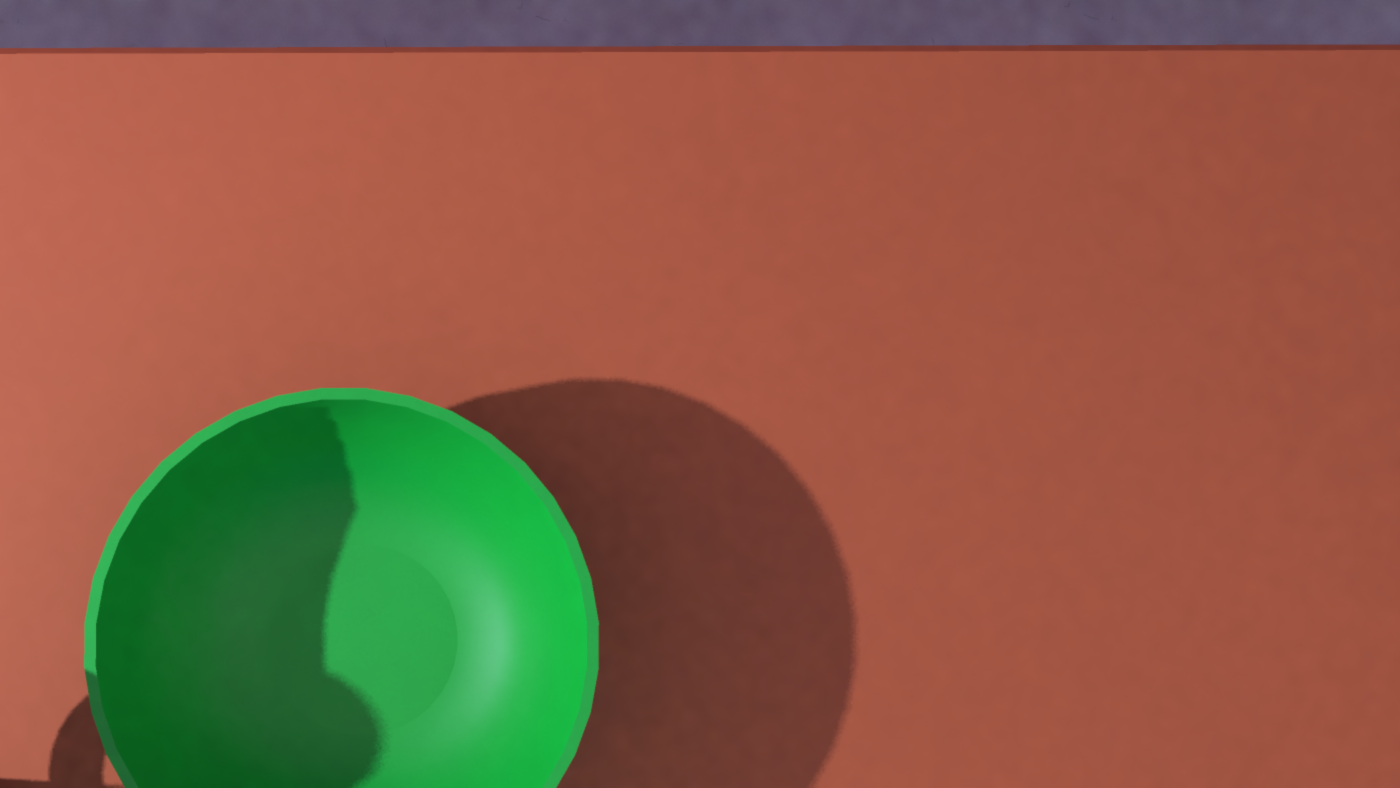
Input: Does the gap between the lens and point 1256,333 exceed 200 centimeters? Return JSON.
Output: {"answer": false}
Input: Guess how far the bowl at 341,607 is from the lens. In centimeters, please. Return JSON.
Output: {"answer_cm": 79.7}
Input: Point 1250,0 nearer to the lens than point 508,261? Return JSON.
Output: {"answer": false}
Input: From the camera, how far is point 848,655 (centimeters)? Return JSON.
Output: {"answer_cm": 80.0}
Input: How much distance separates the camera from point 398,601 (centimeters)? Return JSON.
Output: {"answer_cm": 79.8}
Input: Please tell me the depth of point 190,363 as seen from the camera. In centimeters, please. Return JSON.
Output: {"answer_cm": 80.5}
